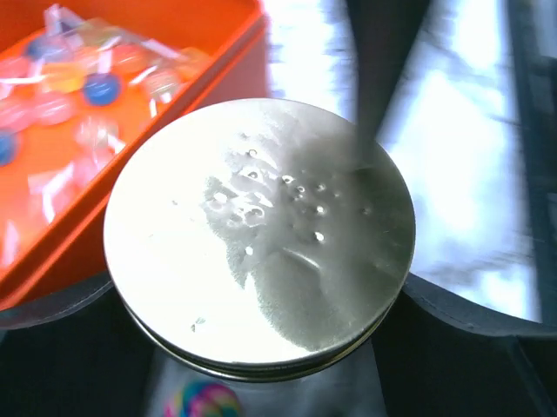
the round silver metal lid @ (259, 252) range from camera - 8.1 centimeters.
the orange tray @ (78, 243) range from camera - 10.7 centimeters.
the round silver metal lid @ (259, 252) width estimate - 7.7 centimeters.
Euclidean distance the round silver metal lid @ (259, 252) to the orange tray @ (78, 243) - 6.5 centimeters.
